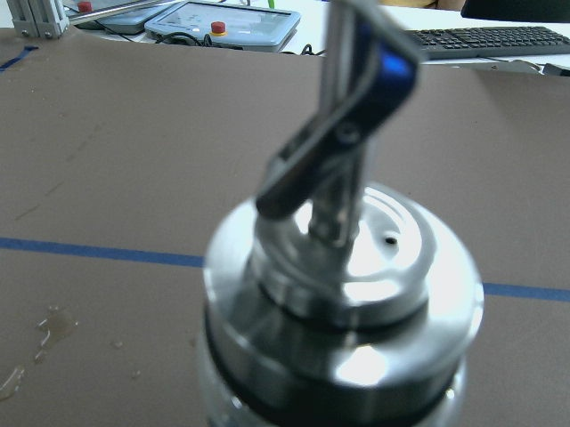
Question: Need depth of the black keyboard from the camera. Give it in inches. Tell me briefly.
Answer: Somewhere near 36.7 in.

